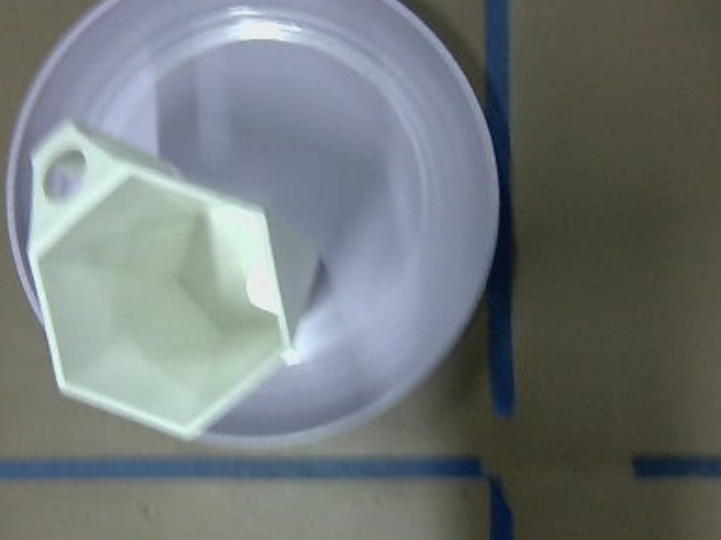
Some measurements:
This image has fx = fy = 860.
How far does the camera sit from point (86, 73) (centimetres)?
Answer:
Approximately 35.8 centimetres
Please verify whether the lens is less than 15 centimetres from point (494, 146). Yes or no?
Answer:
No
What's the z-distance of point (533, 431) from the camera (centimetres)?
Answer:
Approximately 37.0 centimetres
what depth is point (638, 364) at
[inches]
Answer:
Approximately 14.2 inches
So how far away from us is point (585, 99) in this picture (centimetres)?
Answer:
Approximately 35.1 centimetres
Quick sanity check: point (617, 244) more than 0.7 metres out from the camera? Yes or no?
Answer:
No
